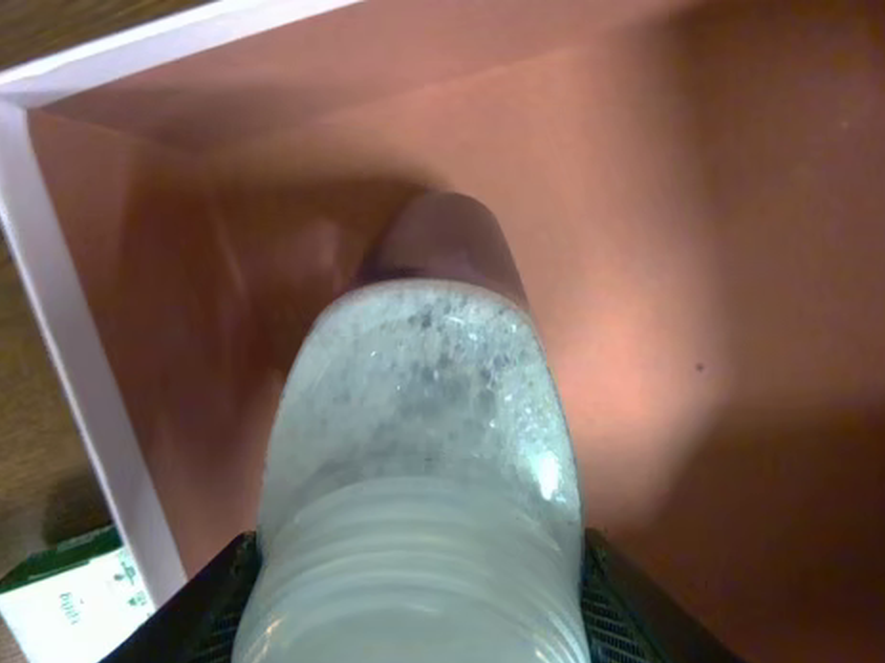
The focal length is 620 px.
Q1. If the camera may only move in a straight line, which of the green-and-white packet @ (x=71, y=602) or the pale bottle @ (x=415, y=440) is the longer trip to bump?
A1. The green-and-white packet

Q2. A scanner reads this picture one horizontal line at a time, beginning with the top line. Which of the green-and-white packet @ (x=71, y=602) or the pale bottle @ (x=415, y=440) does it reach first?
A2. The pale bottle

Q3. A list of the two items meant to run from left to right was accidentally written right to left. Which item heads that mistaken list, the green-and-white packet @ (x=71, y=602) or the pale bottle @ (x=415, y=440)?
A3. The pale bottle

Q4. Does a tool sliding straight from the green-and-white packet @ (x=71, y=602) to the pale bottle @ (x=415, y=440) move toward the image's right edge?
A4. Yes

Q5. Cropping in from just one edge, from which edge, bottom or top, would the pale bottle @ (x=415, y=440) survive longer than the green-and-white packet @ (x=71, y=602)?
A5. Bottom

